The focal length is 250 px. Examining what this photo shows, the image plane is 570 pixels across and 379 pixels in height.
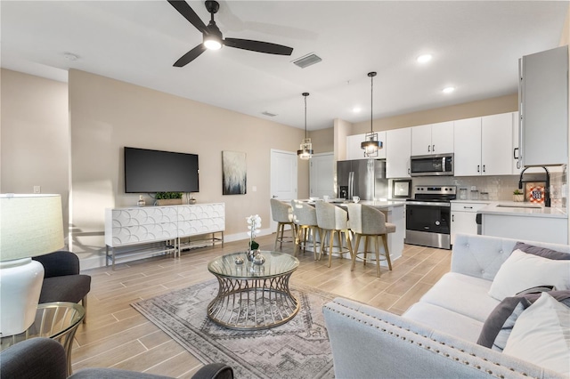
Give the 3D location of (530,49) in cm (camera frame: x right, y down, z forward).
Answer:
(299, -171, 309)

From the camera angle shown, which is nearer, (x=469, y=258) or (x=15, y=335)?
(x=15, y=335)

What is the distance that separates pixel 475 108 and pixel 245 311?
221 inches

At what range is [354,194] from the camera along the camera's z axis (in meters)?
5.88

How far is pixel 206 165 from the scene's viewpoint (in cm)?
516

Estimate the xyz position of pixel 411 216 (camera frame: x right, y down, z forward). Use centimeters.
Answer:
(260, 56, 520)

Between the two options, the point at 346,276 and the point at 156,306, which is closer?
the point at 156,306

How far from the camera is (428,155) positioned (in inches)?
204

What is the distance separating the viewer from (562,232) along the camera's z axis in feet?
7.02

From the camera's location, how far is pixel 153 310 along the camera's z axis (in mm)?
2398

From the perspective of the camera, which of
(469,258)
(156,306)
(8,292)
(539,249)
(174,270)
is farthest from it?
(174,270)

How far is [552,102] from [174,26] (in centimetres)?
358

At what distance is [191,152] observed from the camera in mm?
4922

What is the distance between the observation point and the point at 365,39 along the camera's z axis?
9.48 feet

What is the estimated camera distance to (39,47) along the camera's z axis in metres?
3.05

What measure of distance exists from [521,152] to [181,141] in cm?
480

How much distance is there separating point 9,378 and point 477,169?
5936mm

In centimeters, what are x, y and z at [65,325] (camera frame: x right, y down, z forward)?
(-102, 63, 118)

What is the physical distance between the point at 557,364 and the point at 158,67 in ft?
14.4

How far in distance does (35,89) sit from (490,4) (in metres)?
5.90

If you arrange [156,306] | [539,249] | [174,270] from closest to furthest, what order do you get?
[539,249] < [156,306] < [174,270]

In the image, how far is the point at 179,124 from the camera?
475cm

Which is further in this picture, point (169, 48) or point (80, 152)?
point (80, 152)
